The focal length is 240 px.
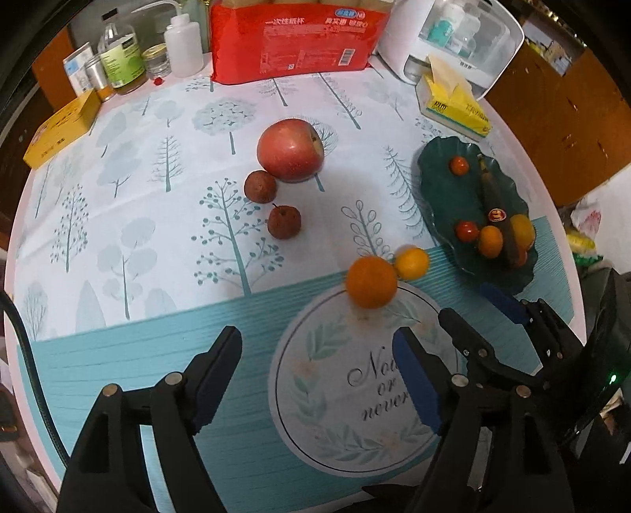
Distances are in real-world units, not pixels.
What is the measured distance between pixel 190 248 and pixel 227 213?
50mm

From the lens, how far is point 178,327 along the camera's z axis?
0.19 m

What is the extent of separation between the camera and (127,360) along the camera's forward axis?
6.63 inches

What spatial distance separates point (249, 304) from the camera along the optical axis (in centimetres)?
20.5

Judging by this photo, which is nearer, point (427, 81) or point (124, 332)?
point (124, 332)

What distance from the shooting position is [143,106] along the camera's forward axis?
25.3 centimetres

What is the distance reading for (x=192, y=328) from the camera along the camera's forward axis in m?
0.19

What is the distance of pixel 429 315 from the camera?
0.747 ft

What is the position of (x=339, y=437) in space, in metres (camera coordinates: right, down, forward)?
(0.023, 0.155, 0.182)

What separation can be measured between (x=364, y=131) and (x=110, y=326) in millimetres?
380

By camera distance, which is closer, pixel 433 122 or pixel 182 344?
pixel 182 344

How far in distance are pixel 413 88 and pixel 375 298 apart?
1.427ft

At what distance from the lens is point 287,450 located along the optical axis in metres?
0.17

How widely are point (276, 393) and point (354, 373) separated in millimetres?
72

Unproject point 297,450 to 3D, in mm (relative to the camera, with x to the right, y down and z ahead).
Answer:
(-15, 165, 173)

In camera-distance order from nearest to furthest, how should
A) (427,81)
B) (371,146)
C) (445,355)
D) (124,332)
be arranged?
1. (124,332)
2. (445,355)
3. (371,146)
4. (427,81)

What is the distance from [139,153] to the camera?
229 millimetres

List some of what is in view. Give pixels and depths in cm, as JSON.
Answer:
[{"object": "big red apple", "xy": [291, 150], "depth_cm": 19.4}, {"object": "teal striped tablecloth", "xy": [158, 355], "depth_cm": 17.7}, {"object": "smaller yellow-orange citrus fruit", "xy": [412, 263], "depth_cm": 21.0}]
